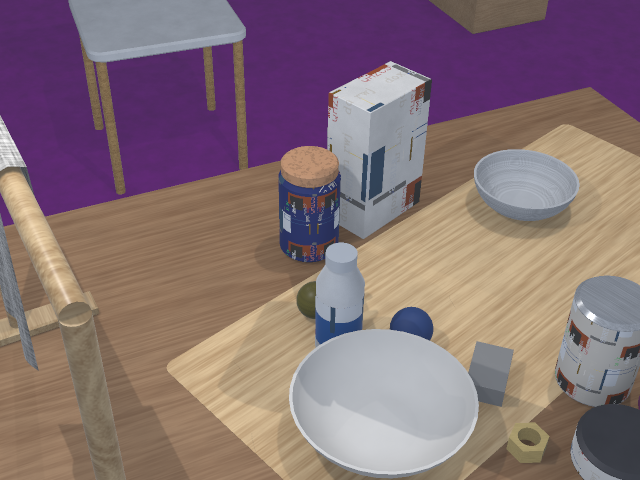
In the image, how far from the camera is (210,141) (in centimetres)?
285.3

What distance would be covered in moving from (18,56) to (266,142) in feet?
3.630

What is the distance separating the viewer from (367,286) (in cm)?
98.1

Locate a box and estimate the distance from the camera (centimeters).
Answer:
(379, 144), 97.8 centimeters

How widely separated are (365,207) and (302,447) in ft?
1.036

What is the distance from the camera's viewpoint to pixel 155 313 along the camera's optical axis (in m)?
0.943

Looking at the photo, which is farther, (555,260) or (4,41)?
(4,41)

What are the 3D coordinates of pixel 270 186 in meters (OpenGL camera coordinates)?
(-0.063, 0.068, -1.128)

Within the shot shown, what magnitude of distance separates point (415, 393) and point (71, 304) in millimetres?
479

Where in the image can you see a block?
[490,372]

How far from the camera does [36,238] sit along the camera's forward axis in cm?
47.9

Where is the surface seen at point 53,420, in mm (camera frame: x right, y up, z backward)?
(-250, -169, -829)

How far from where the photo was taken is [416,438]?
0.813m

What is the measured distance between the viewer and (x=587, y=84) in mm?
3183

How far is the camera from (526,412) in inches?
33.23

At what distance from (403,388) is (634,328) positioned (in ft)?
0.724

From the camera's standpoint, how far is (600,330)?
789 millimetres

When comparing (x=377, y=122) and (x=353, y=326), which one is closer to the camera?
(x=353, y=326)

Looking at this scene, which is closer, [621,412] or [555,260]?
[621,412]
